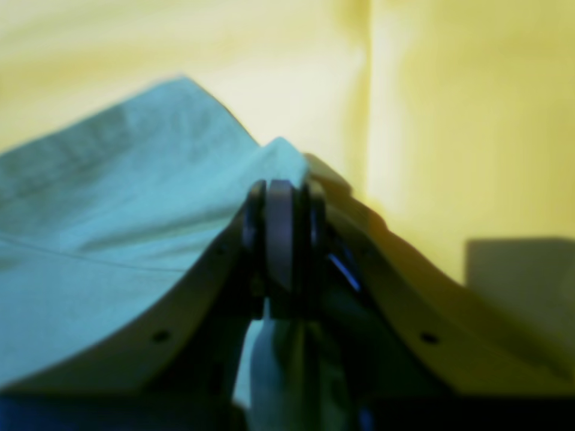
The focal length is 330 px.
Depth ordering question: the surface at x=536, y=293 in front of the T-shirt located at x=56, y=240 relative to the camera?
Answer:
Yes.
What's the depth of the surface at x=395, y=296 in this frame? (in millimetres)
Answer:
68 mm.
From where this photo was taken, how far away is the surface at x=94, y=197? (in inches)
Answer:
6.4 in.
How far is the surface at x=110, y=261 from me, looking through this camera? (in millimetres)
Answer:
155 mm.
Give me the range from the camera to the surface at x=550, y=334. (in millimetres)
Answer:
116 mm.
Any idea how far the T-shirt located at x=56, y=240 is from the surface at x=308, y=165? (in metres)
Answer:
0.129 m.
